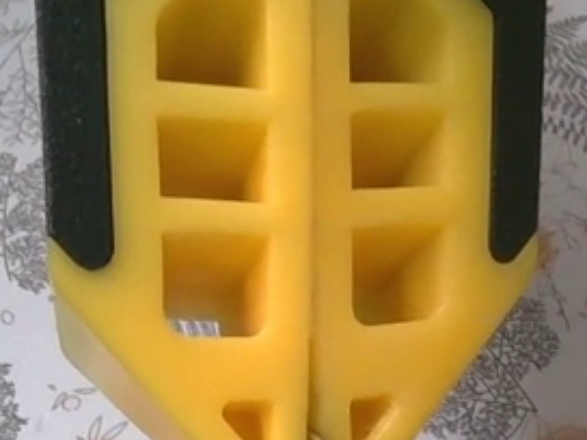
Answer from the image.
Prompt: What's the distance to the point at column 145, row 193 from the camera position in cm? A rough figure will do.
Response: 8 centimetres.

Prompt: Would you say the point at column 318, row 391 is behind the point at column 14, row 89, depth-wise, from the camera's view?
Response: Nope.

Prompt: Estimate the depth separation of the point at column 454, row 423 relative to the point at column 108, row 128. [cm] A rough figure will do.
Response: 21 centimetres.

Prompt: I'd like the distance from the camera to the point at column 585, row 177. [cm] A rough figure will do.
Response: 38 centimetres.

Prompt: dist the point at column 318, row 391 to the point at column 108, row 128 in cm? A rough figure will do.
Response: 3 centimetres.

